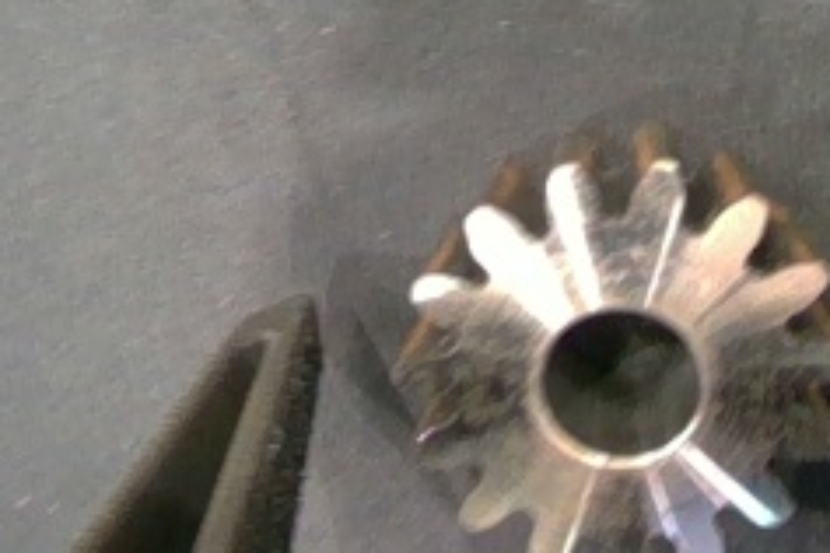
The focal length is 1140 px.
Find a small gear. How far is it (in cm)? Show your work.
Pixel: (611, 372)
Edge pixels: (464, 243), (789, 499)
Apparent size = √((789 - 464)² + (499 - 243)²) = 414 px
Real size ≈ 4.3 cm
Depth = focal length · real size / apparent size = 1140 · 4.3 / 414 = 11.8 cm
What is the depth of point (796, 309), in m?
0.11
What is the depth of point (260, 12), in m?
0.12
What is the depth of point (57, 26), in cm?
12.5
